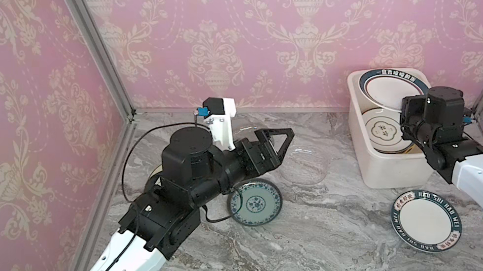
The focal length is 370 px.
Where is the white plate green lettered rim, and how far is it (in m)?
(426, 220), 0.988 m
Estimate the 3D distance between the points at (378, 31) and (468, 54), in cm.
29.7
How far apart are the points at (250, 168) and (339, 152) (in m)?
0.593
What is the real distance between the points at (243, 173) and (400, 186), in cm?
60.6
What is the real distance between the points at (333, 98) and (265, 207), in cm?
46.1
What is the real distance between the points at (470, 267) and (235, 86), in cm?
84.3
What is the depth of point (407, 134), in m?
0.815
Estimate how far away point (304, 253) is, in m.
0.922
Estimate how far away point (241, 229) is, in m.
0.962
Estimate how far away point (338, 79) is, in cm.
117.8
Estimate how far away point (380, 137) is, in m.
1.120
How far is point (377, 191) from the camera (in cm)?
103.5
